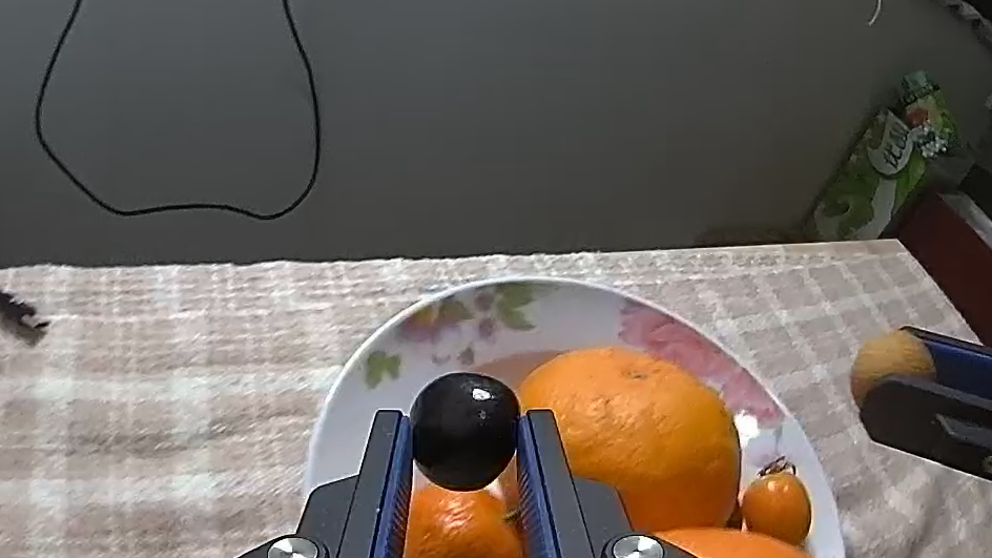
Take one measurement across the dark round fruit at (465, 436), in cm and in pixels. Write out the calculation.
Physical size ≈ 2.4 cm
Opposite edges: (465, 373), (465, 492)
Size in the image = 492 - 373 = 119 px
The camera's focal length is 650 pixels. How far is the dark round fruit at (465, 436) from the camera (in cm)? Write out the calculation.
Depth = focal length * physical size / size in the image = 650 * 2.4 / 119 = 13.1 cm
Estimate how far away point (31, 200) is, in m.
0.45
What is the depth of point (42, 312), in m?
0.20
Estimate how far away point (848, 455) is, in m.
0.26
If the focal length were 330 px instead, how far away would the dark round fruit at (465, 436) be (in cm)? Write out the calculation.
Depth = focal length * physical size / size in the image = 330 * 2.4 / 119 = 6.7 cm
